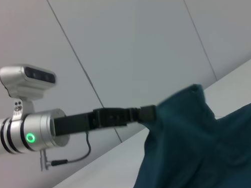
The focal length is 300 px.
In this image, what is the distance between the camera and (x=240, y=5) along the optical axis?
1041mm

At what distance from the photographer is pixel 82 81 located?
33.71 inches

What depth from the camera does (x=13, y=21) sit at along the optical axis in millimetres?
781

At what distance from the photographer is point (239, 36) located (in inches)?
41.35

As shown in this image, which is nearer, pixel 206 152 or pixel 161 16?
pixel 206 152

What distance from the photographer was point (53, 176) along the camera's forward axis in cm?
83.9

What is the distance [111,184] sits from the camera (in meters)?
0.653

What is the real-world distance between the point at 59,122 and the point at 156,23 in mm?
585

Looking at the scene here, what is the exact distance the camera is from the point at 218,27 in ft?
3.343

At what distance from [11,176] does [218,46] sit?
749 millimetres

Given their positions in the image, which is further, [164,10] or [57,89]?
[164,10]

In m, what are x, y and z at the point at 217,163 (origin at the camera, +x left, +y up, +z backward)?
(-0.150, -0.112, -0.489)

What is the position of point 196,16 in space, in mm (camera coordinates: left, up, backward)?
(-230, 250, -987)

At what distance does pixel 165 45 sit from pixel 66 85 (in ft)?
1.084

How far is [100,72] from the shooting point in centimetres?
87.5

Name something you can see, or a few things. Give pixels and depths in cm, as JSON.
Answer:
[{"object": "shirt", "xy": [222, 168], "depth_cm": 47.6}]

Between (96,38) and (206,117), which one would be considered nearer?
(206,117)

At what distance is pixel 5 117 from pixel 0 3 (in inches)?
11.13
